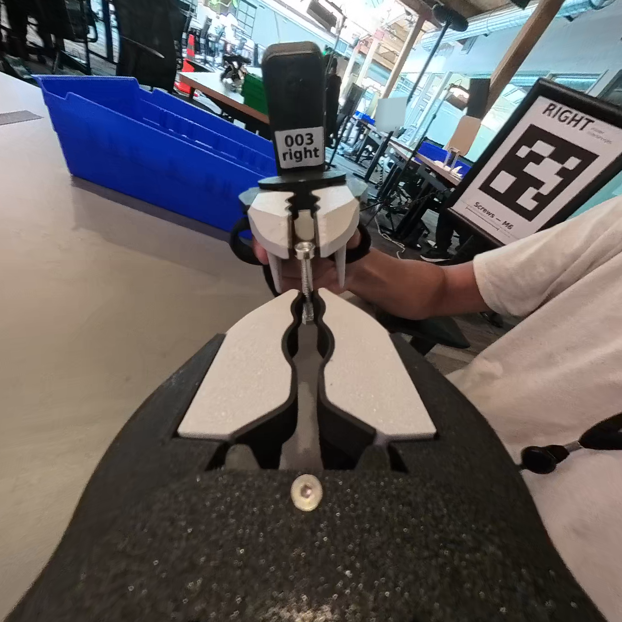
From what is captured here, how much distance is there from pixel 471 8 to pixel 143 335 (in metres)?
6.98

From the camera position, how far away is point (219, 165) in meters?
0.33

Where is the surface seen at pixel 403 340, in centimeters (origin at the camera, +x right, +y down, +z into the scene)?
(3.3, 1.0, 9.2)

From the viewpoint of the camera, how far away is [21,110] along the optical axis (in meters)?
0.42

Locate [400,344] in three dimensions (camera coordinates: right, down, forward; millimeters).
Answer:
(31, 12, 90)

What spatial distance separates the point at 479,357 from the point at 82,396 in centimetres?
50.0

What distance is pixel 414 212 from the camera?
3.00 m

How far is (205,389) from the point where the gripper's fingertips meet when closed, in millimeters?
82

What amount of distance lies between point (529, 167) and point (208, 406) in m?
0.83

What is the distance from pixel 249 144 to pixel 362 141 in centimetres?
533.1

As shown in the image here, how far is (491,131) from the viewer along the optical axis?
12.896ft

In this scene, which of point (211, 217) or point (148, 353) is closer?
point (148, 353)

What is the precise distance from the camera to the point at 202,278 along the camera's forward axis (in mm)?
312

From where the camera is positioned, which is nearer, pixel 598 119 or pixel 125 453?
pixel 125 453

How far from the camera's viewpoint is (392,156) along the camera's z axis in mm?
3332

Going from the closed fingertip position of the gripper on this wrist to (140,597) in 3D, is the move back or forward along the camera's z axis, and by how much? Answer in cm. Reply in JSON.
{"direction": "back", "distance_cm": 10.5}

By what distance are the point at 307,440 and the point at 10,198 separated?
402 millimetres

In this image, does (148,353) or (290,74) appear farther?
(148,353)

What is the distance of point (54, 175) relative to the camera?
0.34 meters

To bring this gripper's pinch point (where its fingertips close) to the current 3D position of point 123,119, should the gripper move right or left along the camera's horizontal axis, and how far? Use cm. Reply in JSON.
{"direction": "left", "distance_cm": 21.4}

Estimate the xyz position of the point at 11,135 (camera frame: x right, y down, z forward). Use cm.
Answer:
(-41.7, -24.4, 36.3)

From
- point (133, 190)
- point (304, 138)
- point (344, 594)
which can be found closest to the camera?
point (344, 594)

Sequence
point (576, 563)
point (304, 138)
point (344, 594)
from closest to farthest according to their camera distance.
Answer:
point (344, 594) → point (304, 138) → point (576, 563)

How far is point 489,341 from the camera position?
2191mm

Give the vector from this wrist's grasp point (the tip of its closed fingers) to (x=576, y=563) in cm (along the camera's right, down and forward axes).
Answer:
(27.5, 27.0, 12.5)

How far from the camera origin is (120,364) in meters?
0.21

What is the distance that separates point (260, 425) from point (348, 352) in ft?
0.12
